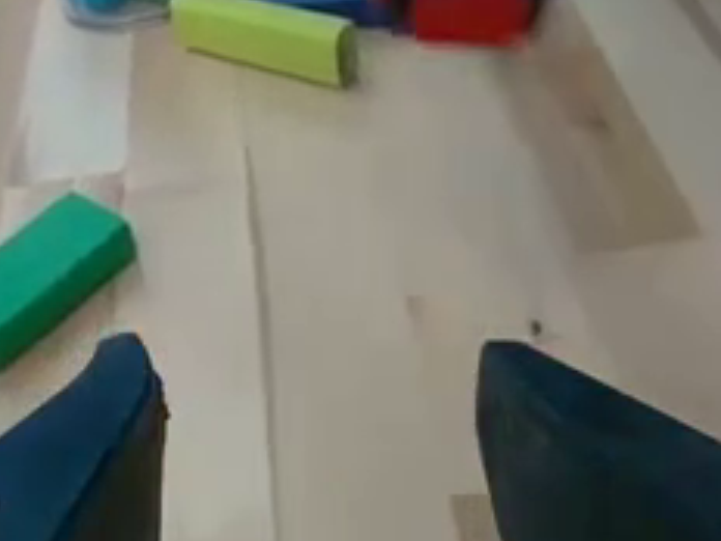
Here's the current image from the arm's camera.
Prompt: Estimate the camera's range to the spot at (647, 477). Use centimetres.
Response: From the viewpoint of this photo, the spot at (647, 477) is 7.7 centimetres away.

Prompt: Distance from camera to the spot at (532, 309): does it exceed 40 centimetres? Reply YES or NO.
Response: NO

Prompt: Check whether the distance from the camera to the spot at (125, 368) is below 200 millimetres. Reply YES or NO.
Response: YES

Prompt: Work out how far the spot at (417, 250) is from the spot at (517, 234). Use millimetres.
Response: The straight-line distance between the spot at (417, 250) and the spot at (517, 234) is 30 millimetres.

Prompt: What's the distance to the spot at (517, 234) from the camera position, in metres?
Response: The spot at (517, 234) appears at a camera distance of 0.315 metres.

